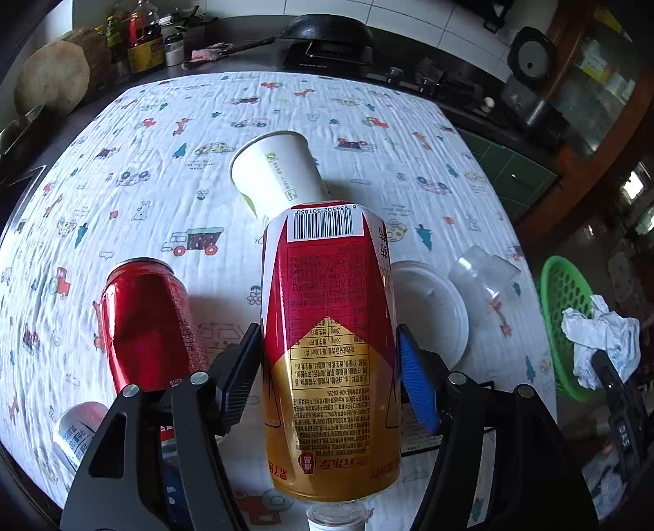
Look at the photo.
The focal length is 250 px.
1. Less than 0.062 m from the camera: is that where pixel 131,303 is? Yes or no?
no
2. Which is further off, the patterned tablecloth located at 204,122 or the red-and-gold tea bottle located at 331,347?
the patterned tablecloth
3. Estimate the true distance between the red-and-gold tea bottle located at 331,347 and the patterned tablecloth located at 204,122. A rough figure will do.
approx. 0.35 m
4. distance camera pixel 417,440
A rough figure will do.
approx. 0.13 m
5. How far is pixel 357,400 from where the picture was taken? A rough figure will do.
approx. 0.09 m
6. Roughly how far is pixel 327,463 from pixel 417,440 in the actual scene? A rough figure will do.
approx. 0.09 m
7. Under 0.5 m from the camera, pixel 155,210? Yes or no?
yes
